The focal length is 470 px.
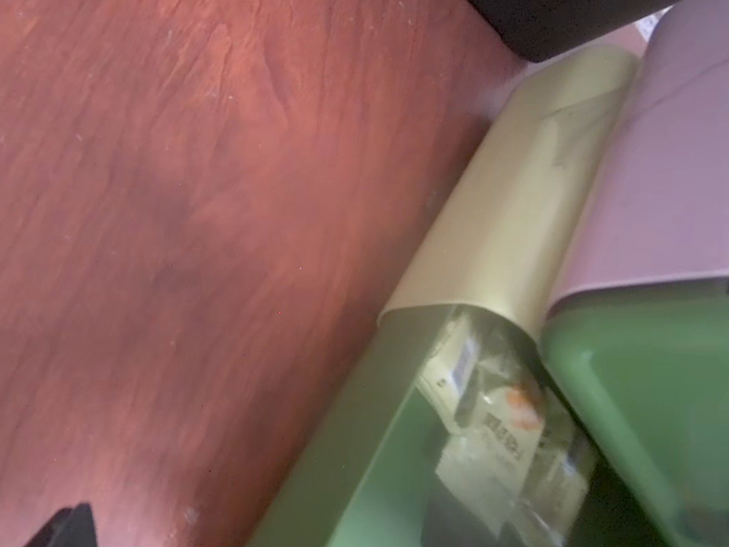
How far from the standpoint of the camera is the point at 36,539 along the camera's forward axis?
73mm

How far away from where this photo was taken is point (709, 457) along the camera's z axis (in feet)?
0.544

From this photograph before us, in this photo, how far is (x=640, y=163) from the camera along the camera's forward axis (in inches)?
7.32

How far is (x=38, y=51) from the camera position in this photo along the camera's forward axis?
5.43 inches

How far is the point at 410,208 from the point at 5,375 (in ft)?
0.650

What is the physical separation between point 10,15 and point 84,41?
0.024m

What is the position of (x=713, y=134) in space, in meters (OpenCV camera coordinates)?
(0.109, -0.043, 0.176)

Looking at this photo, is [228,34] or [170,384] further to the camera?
[228,34]

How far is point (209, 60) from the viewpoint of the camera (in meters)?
0.185

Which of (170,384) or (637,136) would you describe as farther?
(637,136)

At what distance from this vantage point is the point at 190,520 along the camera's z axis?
0.157m

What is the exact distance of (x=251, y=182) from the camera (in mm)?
192

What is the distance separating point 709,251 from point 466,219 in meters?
0.095

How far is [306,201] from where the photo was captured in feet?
0.693

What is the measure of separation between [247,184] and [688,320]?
0.146 metres

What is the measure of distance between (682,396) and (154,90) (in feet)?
0.635

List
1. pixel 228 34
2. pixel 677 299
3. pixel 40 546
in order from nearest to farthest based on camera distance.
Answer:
pixel 40 546
pixel 677 299
pixel 228 34

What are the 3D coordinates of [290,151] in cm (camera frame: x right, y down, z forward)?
(-3.5, -5.2, 20.8)

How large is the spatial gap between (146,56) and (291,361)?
0.129 meters

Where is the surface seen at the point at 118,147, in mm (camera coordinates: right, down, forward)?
(-90, -43, 154)

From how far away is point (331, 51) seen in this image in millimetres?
234

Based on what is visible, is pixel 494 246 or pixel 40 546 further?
pixel 494 246

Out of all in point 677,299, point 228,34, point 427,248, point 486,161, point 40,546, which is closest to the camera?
point 40,546
